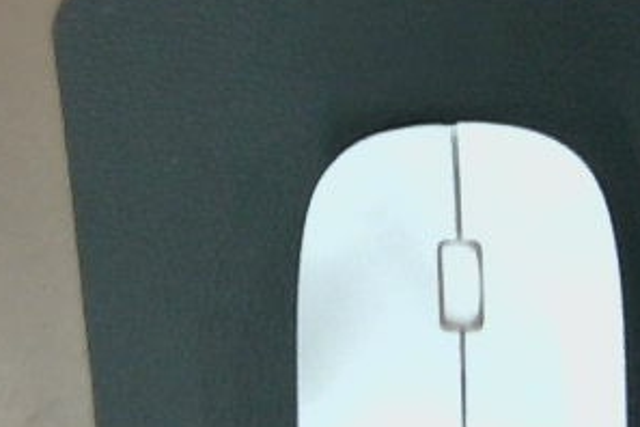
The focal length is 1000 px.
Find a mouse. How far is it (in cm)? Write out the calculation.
Location: (462, 367)
Endpoints: (296, 390), (625, 390)
Span in pixels = 625 - 296 = 329 px
Actual span ~ 6.0 cm
Distance = focal length * actual span / span in pixels = 1000 * 6.0 / 329 = 18.2 cm
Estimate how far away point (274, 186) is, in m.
0.193
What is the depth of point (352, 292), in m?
0.180
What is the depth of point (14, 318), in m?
0.195
